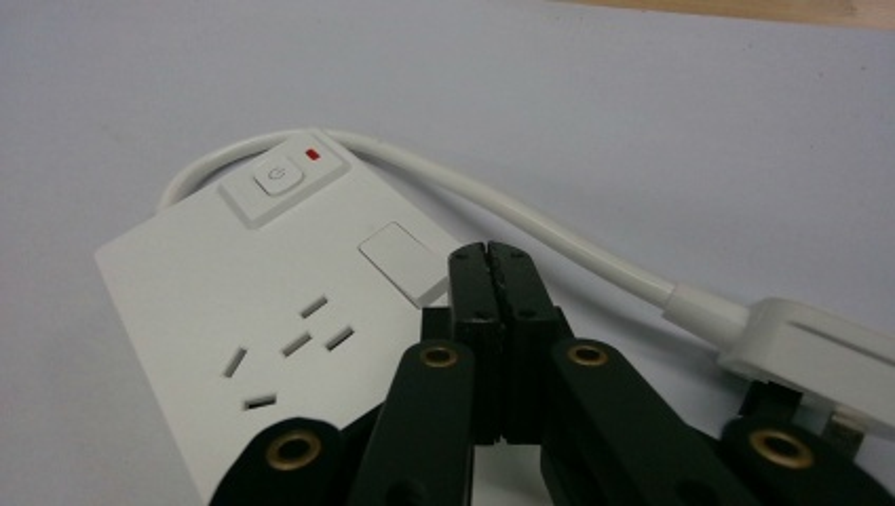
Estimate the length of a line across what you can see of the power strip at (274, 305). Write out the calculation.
True size ≈ 8.3 cm
Edge pixels: (149, 379), (427, 217)
Size in pixels = √((427 − 149)² + (379 − 217)²) = 322 px
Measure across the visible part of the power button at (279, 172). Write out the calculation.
True size ≈ 1.3 cm
Edge pixels: (259, 186), (293, 164)
Size in pixels = √((293 − 259)² + (186 − 164)²) = 40 px
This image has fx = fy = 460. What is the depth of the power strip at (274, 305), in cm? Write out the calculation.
Depth = focal length × true size / size in pixels = 460 × 8.3 / 322 = 11.9 cm
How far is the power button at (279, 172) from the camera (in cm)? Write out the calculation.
Depth = focal length × true size / size in pixels = 460 × 1.3 / 40 = 14.9 cm
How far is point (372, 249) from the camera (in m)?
0.129
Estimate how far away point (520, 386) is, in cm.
7.9
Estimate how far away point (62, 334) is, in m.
0.155
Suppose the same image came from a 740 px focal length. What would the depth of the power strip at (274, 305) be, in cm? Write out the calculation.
Depth = focal length × true size / size in pixels = 740 × 8.3 / 322 = 19.1 cm
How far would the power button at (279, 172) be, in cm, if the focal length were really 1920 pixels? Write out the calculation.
Depth = focal length × true size / size in pixels = 1920 × 1.3 / 40 = 62.4 cm
